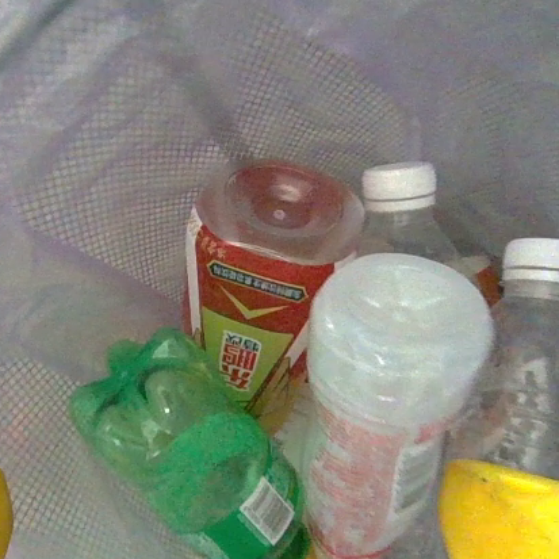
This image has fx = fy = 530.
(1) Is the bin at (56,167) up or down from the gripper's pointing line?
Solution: Up.
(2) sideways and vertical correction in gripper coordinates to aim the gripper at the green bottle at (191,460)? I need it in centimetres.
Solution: 1.1 cm to the left / 6.4 cm down.
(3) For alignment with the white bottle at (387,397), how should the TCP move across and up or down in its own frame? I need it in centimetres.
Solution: 5.1 cm to the right / 2.7 cm down.
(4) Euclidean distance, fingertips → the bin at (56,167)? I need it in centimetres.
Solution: Approx. 10.8 cm.
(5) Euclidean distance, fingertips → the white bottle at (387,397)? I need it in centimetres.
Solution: Approx. 8.5 cm.
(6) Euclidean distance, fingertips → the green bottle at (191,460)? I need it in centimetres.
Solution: Approx. 10.0 cm.
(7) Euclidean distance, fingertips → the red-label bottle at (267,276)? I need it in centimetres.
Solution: Approx. 11.3 cm.
